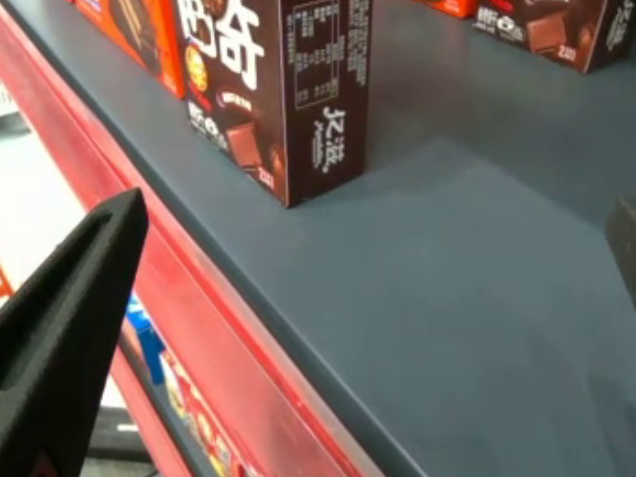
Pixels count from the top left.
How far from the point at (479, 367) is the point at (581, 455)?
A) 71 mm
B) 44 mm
B
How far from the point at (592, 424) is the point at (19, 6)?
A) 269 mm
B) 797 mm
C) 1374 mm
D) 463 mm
D
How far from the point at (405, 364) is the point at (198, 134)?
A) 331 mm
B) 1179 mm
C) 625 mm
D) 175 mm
D
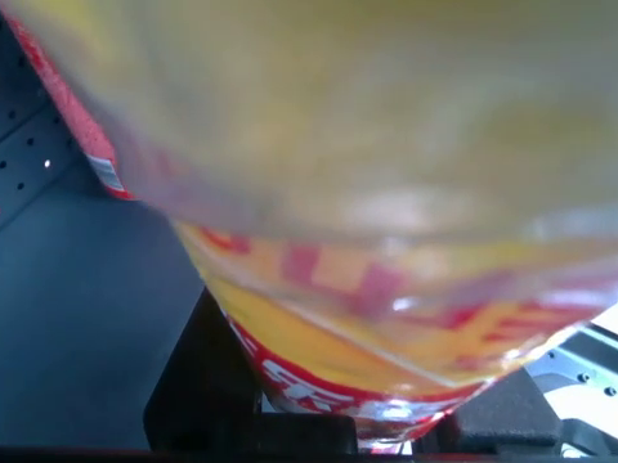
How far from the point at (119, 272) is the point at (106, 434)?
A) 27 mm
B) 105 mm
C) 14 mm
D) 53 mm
B
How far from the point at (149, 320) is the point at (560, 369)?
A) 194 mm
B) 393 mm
B
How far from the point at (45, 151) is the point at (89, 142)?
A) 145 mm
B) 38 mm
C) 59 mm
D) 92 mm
C
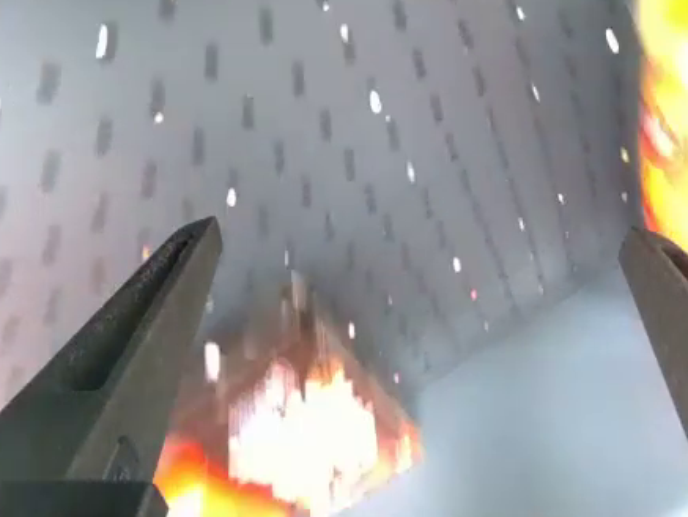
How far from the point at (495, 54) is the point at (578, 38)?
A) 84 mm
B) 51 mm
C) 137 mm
B
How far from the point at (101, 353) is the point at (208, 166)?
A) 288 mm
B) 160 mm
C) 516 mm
B
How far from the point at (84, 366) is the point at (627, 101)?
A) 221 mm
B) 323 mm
B
